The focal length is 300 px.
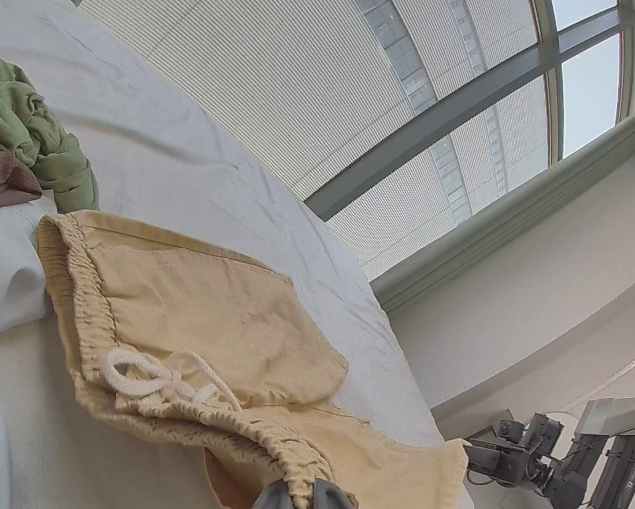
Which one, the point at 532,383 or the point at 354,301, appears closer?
the point at 354,301

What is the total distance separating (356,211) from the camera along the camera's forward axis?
5.464 ft

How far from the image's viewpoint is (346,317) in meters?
0.825

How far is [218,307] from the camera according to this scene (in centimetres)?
34.7

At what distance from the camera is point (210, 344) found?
0.925ft

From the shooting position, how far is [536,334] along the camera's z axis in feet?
5.599

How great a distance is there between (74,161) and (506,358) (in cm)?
224.1

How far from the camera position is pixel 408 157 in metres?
1.474

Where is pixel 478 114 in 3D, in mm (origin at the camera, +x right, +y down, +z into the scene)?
(841, -766, 1474)

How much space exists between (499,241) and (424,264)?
0.642m

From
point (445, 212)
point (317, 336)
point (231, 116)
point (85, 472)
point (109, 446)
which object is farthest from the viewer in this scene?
point (445, 212)

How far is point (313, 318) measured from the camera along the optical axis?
60.2 cm

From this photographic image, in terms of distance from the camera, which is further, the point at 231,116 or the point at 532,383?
the point at 532,383

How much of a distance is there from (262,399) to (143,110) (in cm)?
58.7

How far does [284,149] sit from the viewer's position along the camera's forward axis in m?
1.381

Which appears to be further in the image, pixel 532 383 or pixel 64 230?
pixel 532 383

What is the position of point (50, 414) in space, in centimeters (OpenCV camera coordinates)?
(-17.3, 9.2, 12.9)

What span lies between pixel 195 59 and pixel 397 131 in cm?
98.1

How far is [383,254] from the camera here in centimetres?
193.5

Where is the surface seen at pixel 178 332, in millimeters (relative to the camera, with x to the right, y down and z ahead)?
(-126, 67, 247)

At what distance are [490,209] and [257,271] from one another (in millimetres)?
1857

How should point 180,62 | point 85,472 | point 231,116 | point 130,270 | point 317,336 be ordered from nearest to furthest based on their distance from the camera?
point 85,472 < point 130,270 < point 317,336 < point 180,62 < point 231,116

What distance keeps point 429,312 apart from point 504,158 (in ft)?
3.769
